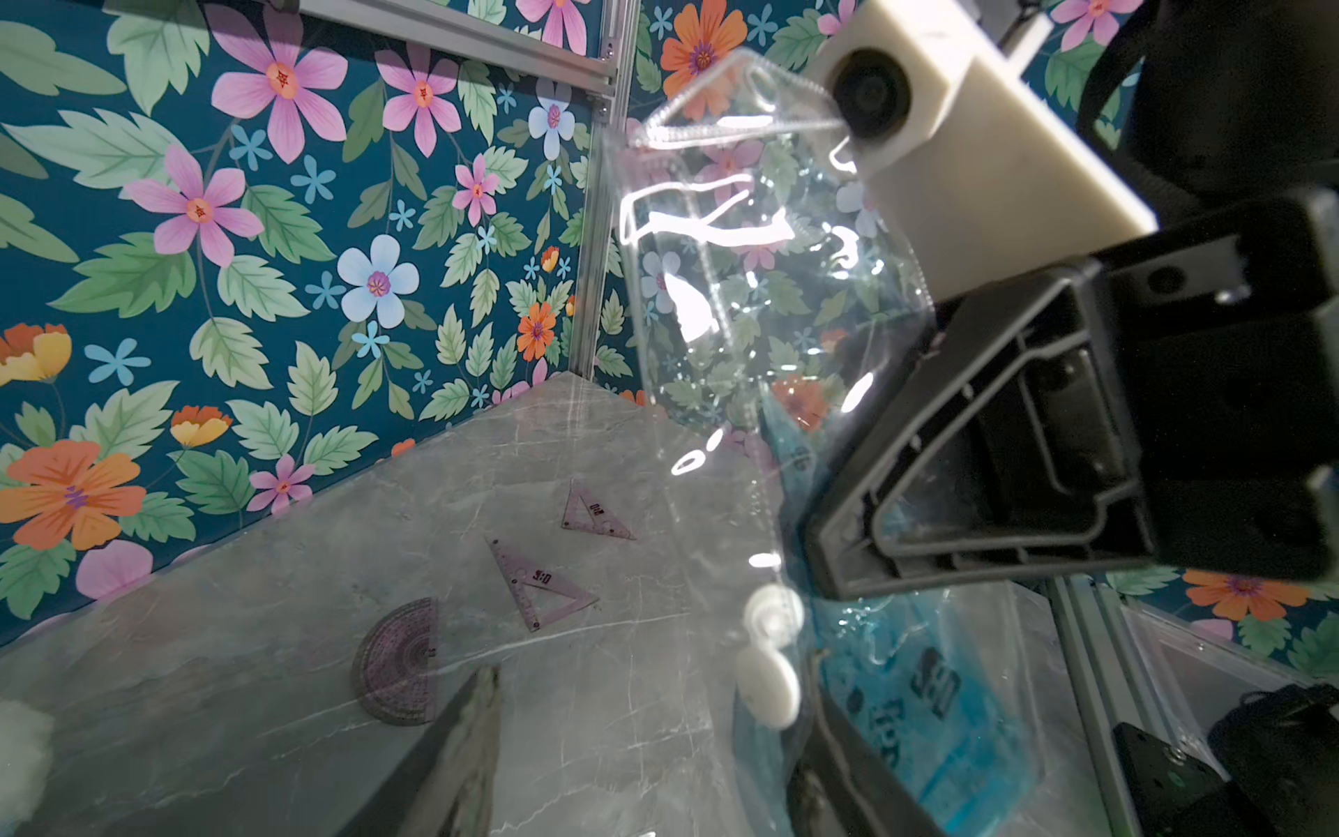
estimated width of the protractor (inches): 2.1
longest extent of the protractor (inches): 3.4
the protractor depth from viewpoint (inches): 14.0
